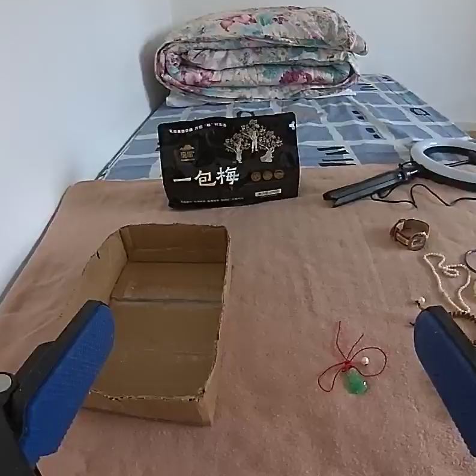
Would the green pendant have to shift to the right or to the left to be centred horizontally in the shot?
=> left
On screen, must the green pendant move down or up to reach the black snack bag located at (214, 162)?
=> up
In the picture, would the green pendant be moved right or left to get to the cardboard box located at (161, 277)?
=> left
